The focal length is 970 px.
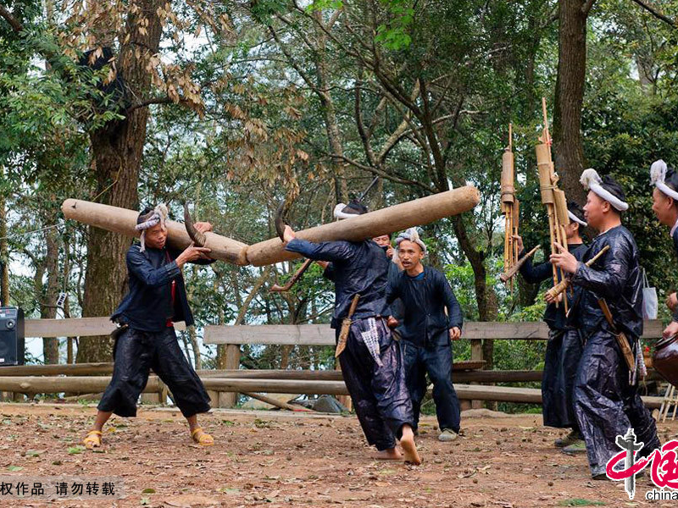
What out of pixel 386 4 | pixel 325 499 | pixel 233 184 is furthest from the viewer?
pixel 233 184

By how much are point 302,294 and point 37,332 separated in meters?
9.62

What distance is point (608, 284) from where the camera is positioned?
21.2ft

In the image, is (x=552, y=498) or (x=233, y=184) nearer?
(x=552, y=498)

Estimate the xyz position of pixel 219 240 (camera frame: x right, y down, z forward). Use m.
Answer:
(-1.00, -0.12, 8.05)

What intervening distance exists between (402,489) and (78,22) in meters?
9.50

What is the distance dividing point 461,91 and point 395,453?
10.6 m

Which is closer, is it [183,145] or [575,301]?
[575,301]

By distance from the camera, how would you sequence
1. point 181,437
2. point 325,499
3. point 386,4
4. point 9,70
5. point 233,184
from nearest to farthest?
1. point 325,499
2. point 181,437
3. point 9,70
4. point 386,4
5. point 233,184

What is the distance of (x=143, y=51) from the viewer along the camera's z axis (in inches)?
560

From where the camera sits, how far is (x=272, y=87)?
55.1 feet

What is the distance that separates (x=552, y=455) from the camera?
8202mm

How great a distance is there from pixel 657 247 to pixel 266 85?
21.8 ft

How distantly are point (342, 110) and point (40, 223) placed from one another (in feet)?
26.2

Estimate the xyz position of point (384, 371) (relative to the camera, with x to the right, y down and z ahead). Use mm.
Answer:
(355, 919, 7554)

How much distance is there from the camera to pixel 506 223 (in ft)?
25.3

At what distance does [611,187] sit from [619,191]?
8 centimetres

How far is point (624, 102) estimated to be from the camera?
15.7m

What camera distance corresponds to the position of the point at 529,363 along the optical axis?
61.4ft

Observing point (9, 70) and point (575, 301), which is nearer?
point (575, 301)

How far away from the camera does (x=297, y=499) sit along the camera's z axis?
18.9 ft

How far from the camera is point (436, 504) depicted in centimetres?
561

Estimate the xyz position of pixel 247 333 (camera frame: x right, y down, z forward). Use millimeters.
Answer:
(-1216, 1049, 12800)
